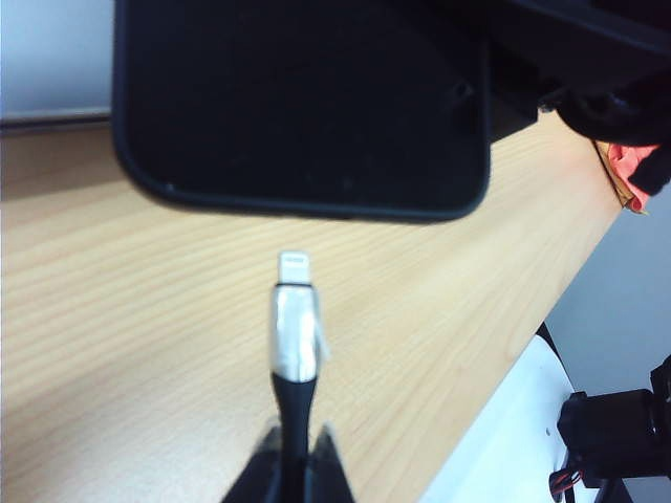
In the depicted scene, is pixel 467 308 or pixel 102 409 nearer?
pixel 102 409

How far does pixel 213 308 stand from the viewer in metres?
0.184

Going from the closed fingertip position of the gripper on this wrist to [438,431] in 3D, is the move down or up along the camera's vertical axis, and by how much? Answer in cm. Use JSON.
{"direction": "down", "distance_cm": 6.0}

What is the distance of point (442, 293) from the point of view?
0.308m

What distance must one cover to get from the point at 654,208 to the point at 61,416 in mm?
1649

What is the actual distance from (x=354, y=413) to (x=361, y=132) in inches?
6.42

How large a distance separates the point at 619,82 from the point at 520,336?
284 mm

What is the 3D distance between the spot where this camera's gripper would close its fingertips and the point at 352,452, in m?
0.128

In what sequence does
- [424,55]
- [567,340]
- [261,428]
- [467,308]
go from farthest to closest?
[567,340], [467,308], [261,428], [424,55]

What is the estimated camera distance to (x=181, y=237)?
0.183m

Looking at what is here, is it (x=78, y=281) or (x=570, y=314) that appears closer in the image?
(x=78, y=281)

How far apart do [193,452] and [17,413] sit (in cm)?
5.5

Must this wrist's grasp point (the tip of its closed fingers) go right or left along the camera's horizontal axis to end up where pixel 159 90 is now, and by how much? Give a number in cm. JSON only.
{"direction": "left", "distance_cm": 1.9}

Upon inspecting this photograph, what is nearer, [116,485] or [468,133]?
[468,133]

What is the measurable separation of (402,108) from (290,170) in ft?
0.089

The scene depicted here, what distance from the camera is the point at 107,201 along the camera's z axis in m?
0.167

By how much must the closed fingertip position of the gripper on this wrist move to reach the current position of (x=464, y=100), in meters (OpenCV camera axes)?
(0.035, -0.070, 0.006)

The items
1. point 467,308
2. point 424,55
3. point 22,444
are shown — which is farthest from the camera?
point 467,308

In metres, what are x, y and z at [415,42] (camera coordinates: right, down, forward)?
(0.014, -0.042, 0.095)

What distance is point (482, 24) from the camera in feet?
0.329

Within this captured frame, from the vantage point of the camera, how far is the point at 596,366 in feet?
4.882

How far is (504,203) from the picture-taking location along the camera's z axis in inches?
16.89

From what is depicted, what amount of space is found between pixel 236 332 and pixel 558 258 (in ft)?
1.301

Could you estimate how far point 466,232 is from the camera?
1.176 feet

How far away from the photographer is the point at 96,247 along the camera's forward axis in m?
0.159

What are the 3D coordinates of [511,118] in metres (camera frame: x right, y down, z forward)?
(0.053, -0.042, 0.151)

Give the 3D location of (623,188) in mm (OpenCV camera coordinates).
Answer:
(407, -95, 700)
